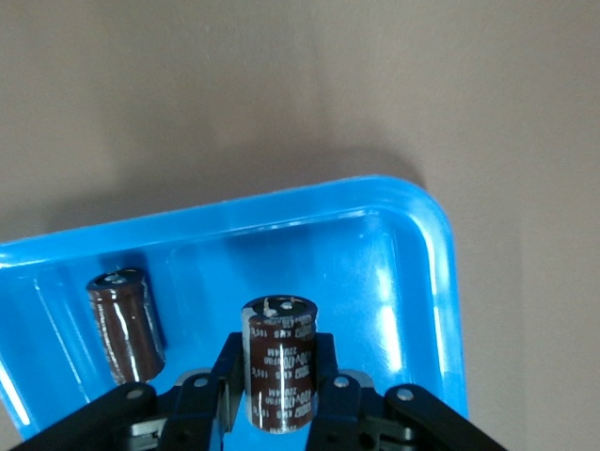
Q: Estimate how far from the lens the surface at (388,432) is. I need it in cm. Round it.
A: 10
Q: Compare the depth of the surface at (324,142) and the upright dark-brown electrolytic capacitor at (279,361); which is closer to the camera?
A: upright dark-brown electrolytic capacitor at (279,361)
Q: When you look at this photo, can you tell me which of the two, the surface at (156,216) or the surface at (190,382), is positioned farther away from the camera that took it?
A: surface at (156,216)
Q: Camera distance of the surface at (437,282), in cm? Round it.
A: 17
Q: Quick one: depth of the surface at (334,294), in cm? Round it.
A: 21
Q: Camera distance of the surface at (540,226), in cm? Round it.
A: 19
